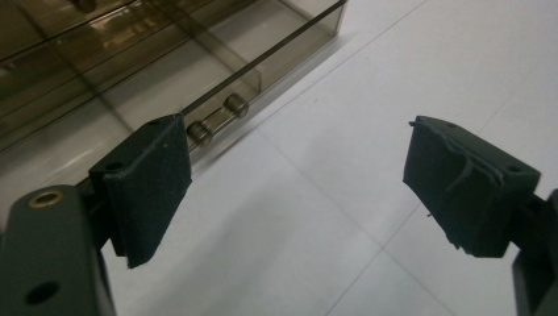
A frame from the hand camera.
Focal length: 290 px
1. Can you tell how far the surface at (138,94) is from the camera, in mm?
about 176 millimetres
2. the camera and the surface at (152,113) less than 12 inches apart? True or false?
true
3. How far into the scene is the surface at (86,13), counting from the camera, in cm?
about 14.2 centimetres
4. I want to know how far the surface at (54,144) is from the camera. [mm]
about 160 millimetres
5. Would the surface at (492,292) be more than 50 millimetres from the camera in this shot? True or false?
true
